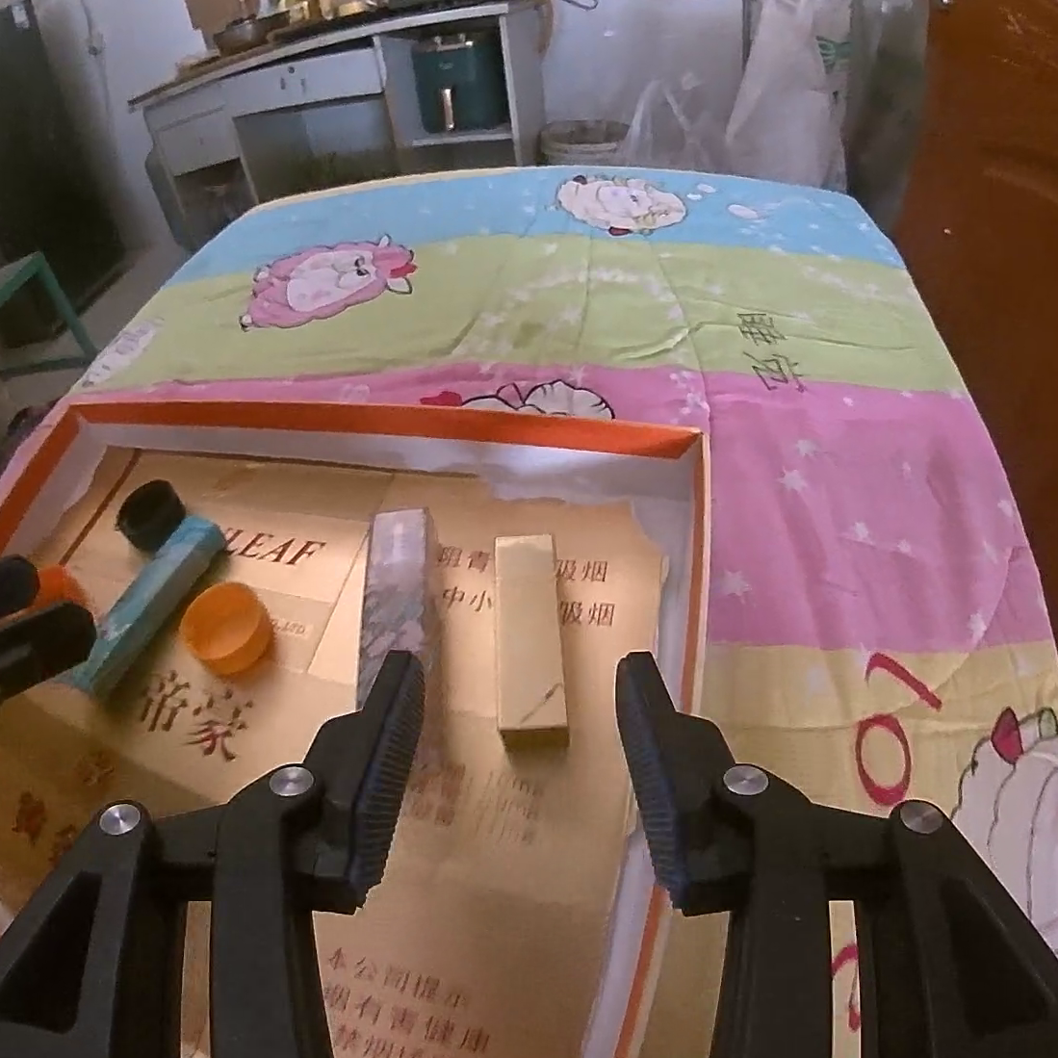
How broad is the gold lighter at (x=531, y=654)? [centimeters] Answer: 1.8 centimeters
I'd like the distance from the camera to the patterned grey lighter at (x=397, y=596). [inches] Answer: 6.5 inches
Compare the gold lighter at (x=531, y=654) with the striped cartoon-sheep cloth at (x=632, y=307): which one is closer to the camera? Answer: The gold lighter
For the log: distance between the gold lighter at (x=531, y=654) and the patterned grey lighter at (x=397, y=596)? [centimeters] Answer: 4.2 centimeters
